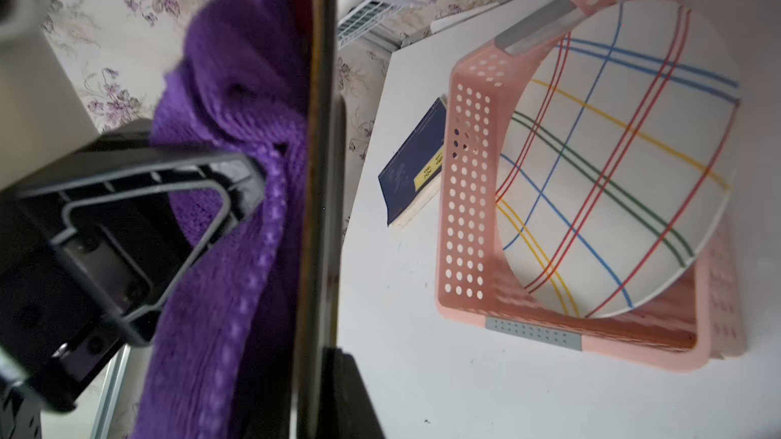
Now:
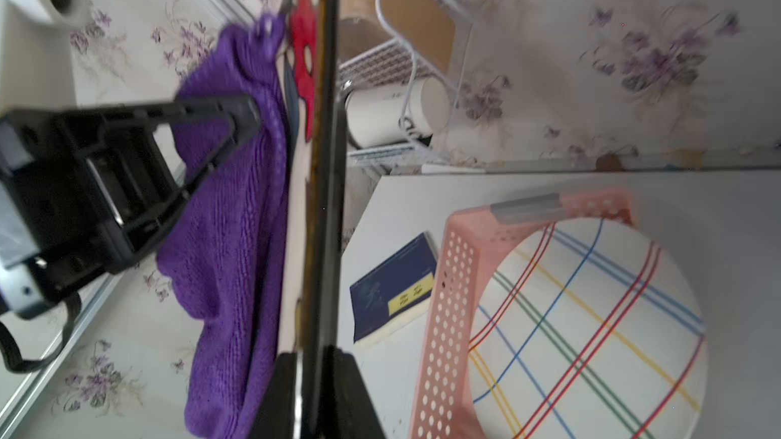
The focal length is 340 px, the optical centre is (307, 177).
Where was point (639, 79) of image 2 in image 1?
out of view
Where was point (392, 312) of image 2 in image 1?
[418, 187]
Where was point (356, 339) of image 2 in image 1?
[389, 224]
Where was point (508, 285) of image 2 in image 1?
[528, 121]
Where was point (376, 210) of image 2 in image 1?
[391, 91]
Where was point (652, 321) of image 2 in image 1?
[680, 105]
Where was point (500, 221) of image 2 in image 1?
[509, 53]
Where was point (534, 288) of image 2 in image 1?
[554, 115]
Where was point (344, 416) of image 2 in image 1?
on the gripper
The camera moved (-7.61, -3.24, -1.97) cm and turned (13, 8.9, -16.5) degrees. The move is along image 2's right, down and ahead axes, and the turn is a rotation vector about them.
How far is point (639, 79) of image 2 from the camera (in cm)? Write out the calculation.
Match in image 1: out of view, so can't triangulate
Depth ≈ 39.7 cm
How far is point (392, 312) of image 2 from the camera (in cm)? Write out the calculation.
Match in image 1: (418, 187)
Lens distortion: small, but non-square pixels can throw off triangulation
Depth ≈ 56.6 cm
